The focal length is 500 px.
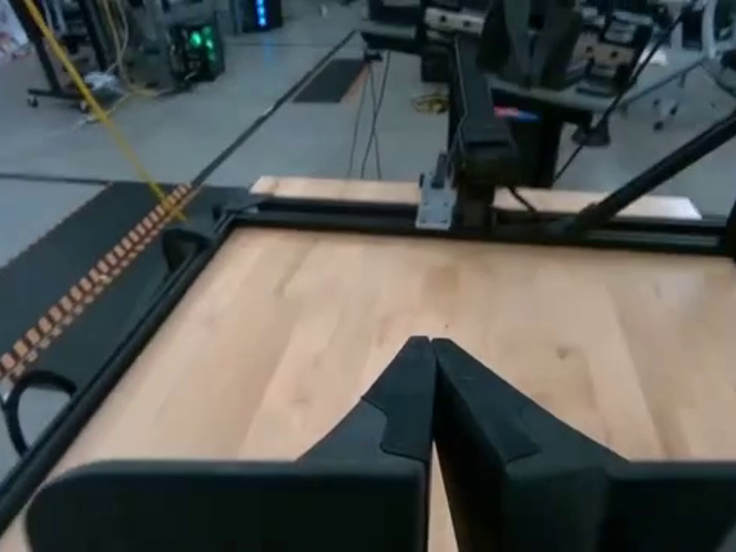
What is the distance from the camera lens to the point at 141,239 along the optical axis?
2.386m

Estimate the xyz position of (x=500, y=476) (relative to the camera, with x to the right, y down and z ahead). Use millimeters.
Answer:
(17, 25, 61)

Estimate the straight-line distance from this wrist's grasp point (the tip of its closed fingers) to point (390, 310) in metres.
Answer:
0.497

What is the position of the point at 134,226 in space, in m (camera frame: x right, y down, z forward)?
(-1.149, -0.245, 2.486)

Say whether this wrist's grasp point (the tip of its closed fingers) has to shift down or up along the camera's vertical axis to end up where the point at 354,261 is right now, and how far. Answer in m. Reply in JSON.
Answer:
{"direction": "up", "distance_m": 0.040}

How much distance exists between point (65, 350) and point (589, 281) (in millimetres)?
1792

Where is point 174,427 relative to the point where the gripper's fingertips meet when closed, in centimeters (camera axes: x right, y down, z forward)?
(-19.9, 12.4, 36.9)

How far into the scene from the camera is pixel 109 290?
206.0 cm

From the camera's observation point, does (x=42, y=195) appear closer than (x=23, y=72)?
Yes

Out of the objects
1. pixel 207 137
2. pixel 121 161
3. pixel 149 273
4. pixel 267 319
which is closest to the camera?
pixel 267 319

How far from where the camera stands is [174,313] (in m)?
0.616

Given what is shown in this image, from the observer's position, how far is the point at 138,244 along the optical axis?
2.347 meters

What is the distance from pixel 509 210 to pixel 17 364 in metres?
1.773

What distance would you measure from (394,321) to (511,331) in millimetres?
135

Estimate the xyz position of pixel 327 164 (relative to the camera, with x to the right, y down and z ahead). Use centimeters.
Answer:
(-24.2, -67.1, 302.6)

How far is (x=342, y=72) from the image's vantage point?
468.8 centimetres

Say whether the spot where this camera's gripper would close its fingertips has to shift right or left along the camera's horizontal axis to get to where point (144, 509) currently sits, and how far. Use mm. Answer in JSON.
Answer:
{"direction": "left", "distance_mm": 31}

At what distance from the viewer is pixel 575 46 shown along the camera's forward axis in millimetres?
388

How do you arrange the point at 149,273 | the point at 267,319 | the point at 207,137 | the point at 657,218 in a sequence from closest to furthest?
the point at 267,319 → the point at 657,218 → the point at 149,273 → the point at 207,137

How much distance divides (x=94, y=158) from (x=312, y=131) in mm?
1407

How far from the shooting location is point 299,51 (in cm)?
524.6

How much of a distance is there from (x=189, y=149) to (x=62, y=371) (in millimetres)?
1984

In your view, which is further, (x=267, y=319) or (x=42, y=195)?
(x=42, y=195)

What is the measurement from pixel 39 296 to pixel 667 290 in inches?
88.14

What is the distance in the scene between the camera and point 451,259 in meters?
0.686

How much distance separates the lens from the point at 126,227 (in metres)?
2.490

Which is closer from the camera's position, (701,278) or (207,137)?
(701,278)
